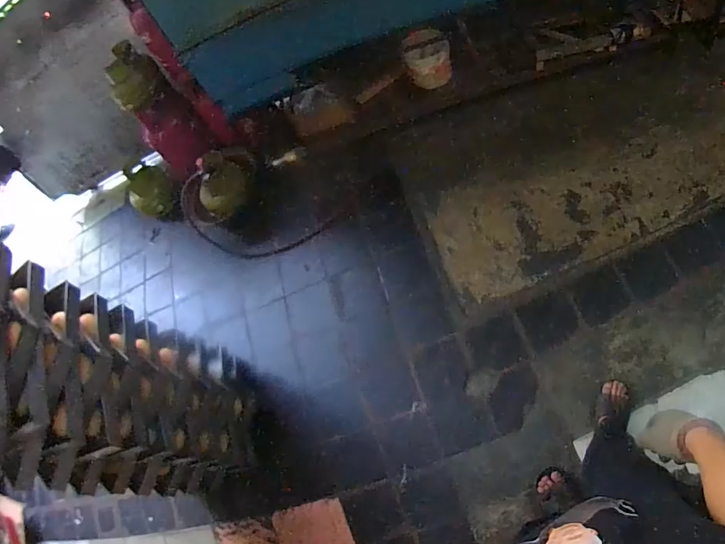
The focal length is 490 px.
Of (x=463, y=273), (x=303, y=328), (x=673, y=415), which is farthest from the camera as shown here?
(x=303, y=328)

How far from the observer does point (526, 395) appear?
1479 mm

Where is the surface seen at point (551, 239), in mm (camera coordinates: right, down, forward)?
(663, -110, 1612)

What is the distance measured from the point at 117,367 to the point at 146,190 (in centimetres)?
130.5

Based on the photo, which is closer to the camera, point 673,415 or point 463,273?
point 673,415

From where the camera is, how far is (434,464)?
1512 mm

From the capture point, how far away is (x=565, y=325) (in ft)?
4.965

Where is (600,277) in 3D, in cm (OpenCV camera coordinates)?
(80.0, 2.9, 150.1)

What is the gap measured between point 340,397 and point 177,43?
1.407 m

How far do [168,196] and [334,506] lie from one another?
5.196 feet

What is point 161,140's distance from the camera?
6.853 ft

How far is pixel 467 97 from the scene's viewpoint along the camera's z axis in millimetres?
2001

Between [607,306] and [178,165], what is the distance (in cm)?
194.2

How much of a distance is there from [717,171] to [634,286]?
2.032ft

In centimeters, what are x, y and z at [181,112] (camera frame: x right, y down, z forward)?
(-82.8, -66.1, 195.9)

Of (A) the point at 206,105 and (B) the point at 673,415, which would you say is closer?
(B) the point at 673,415

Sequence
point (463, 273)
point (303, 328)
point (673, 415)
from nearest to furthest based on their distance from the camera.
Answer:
point (673, 415), point (463, 273), point (303, 328)

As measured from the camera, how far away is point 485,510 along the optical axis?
1.388 m

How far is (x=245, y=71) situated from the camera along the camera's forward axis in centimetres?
178.3

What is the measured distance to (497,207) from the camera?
1.764 m

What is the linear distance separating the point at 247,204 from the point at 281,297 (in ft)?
1.648

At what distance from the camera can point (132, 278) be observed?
233.0 centimetres

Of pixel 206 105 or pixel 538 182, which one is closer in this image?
pixel 538 182
